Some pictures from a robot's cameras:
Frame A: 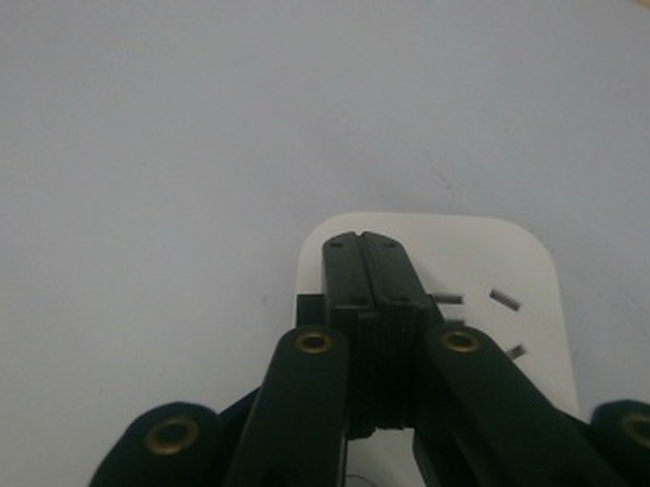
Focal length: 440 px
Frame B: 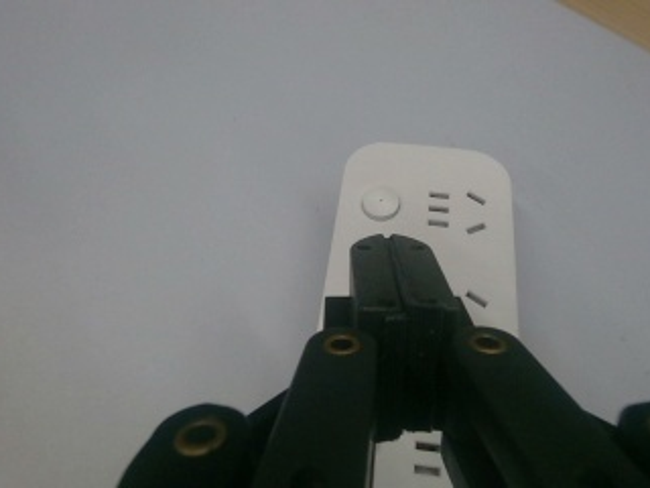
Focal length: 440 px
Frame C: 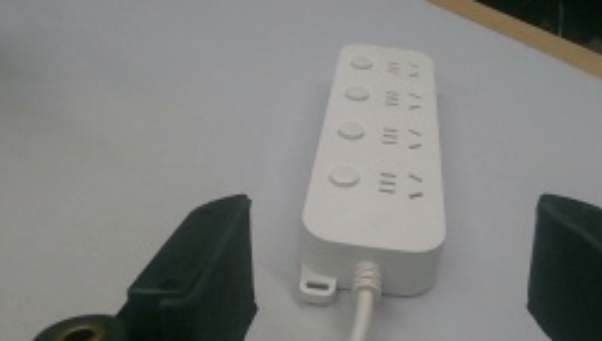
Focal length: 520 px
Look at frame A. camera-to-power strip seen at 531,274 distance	0.12 metres
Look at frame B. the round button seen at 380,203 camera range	0.17 metres
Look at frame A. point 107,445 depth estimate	0.13 metres
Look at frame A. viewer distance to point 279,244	0.16 metres
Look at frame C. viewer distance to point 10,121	0.34 metres
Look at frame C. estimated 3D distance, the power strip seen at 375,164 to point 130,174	0.14 metres
